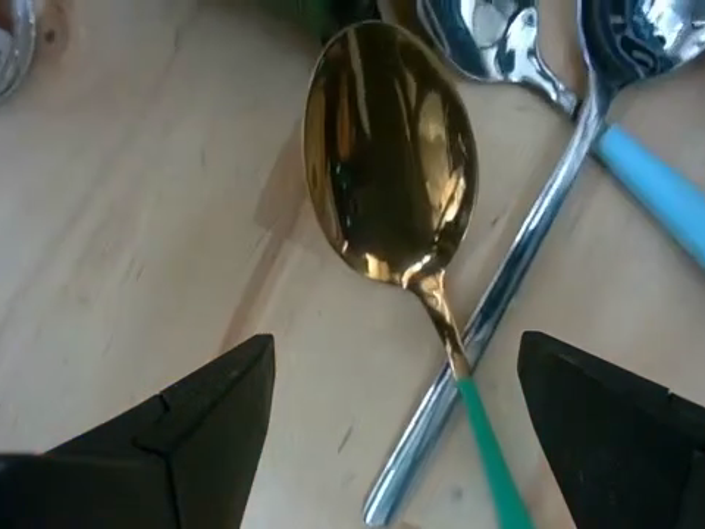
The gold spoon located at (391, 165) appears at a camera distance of 0.11 meters.
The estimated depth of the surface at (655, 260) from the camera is 0.14 meters.
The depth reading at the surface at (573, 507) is 0.08 meters.
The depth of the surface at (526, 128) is 0.13 meters.
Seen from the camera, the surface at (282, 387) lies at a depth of 0.13 meters.
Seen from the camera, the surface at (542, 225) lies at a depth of 0.13 meters.
